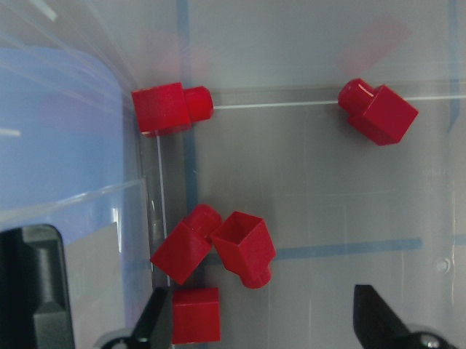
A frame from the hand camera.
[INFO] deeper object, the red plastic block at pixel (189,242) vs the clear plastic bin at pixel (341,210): the clear plastic bin
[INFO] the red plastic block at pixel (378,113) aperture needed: 41mm
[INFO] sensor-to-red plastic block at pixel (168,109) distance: 250mm
